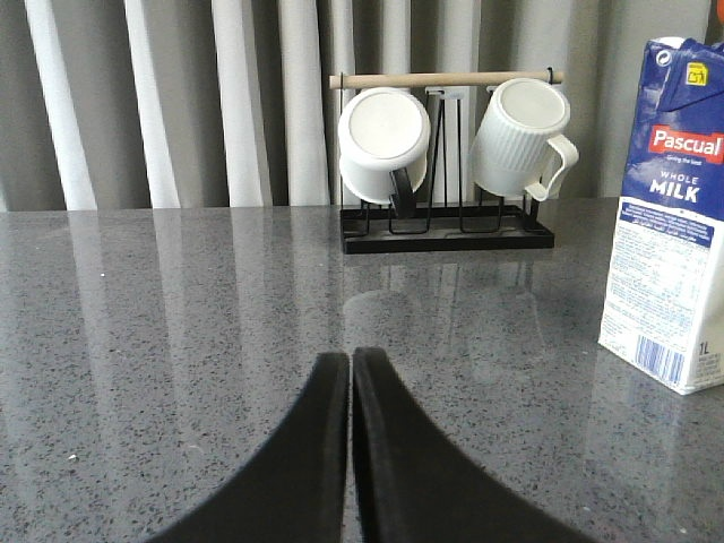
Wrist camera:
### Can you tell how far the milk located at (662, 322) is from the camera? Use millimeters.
Somewhere near 346 millimeters.

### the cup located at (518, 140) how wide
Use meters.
About 0.098 meters.

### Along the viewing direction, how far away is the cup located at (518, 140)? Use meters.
Depth: 0.527 meters.

